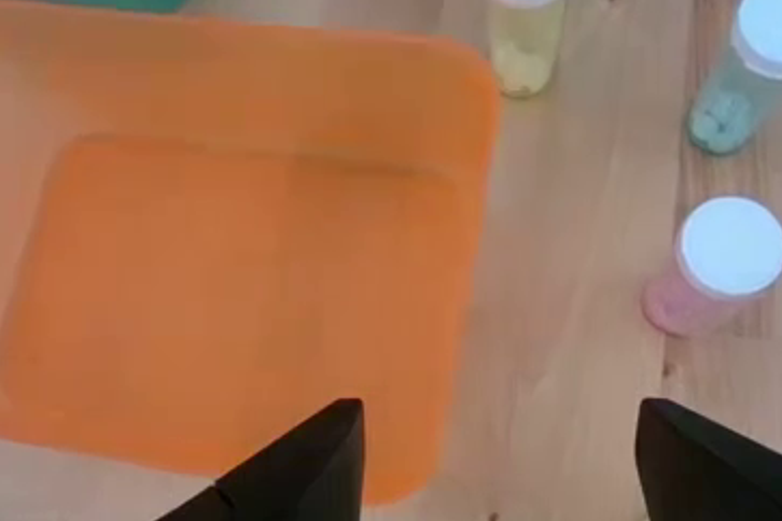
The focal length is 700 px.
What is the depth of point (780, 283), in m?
0.238
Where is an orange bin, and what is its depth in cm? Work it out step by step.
Position in the image: (147, 246)
Endpoints: (100, 454), (175, 15)
Apparent span = sqrt((175 - 100)^2 + (454 - 15)^2) = 445 px
Real span: about 14.9 cm
Depth = focal length * real span / apparent span = 700 * 14.9 / 445 = 23.4 cm
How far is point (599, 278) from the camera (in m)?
0.244
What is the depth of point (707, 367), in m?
0.234
